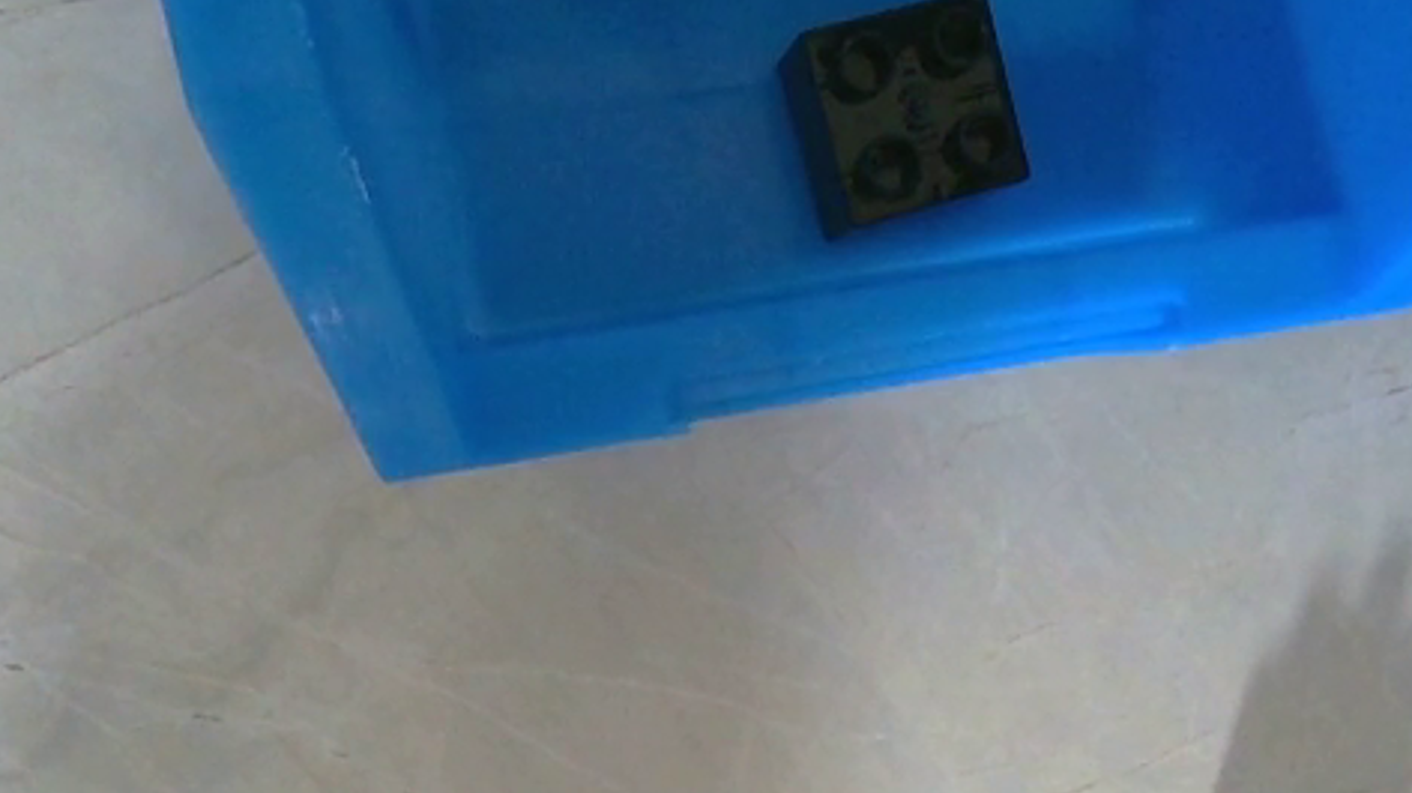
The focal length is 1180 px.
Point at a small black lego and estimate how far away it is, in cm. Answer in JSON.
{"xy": [898, 91], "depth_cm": 19.0}
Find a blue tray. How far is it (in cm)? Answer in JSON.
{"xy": [1338, 52], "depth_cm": 16.4}
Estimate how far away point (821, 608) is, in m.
0.221
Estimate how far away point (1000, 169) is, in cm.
19.3
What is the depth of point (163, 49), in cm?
19.1
